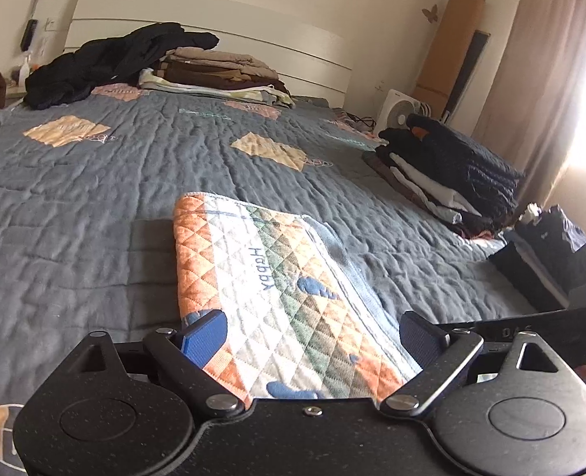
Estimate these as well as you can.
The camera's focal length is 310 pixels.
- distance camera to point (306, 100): 164.3 centimetres
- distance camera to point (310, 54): 155.5 centimetres
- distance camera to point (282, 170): 65.6 centimetres
